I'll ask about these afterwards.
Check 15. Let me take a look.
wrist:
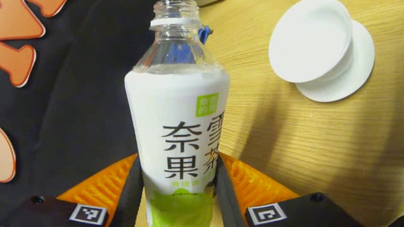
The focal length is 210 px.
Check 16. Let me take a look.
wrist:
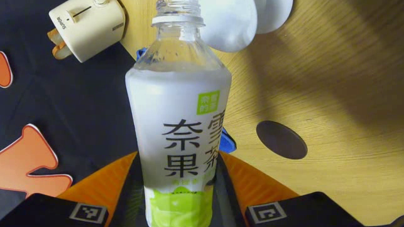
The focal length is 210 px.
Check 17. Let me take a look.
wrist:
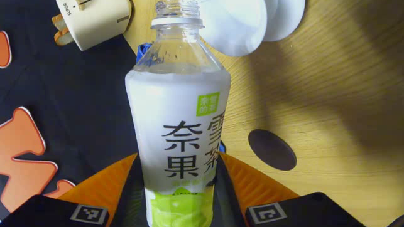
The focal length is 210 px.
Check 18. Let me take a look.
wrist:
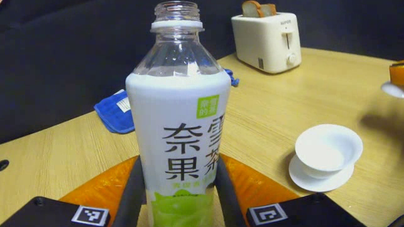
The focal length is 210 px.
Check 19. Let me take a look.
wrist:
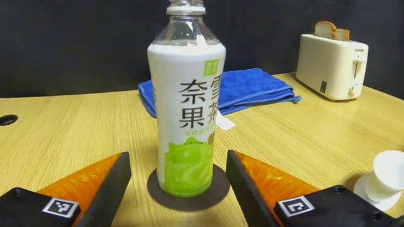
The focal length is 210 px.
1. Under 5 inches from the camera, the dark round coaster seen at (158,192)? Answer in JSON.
{"estimate": false}
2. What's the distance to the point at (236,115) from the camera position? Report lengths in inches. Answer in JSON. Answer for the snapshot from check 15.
{"estimate_in": 9.7}
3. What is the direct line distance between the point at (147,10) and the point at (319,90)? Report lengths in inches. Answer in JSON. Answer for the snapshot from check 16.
{"estimate_in": 11.0}
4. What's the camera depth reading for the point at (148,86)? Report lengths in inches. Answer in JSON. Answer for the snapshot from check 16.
{"estimate_in": 3.4}
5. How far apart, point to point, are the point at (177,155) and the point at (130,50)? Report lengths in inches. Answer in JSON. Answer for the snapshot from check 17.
{"estimate_in": 21.2}
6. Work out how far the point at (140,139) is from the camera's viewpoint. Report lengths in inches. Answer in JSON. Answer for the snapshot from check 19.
{"estimate_in": 12.1}
